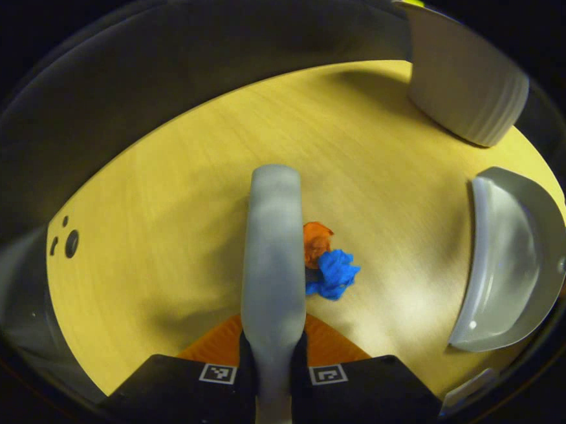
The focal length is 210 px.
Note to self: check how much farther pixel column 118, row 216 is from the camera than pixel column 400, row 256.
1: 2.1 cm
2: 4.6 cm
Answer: 2
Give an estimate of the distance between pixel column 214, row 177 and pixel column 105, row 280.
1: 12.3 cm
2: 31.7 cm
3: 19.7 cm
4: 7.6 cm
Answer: 3
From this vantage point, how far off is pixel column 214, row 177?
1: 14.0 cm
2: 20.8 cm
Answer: 2
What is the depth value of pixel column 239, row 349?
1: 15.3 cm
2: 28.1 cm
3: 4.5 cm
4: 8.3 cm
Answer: 4
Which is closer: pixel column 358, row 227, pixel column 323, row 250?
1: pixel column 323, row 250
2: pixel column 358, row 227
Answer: 1
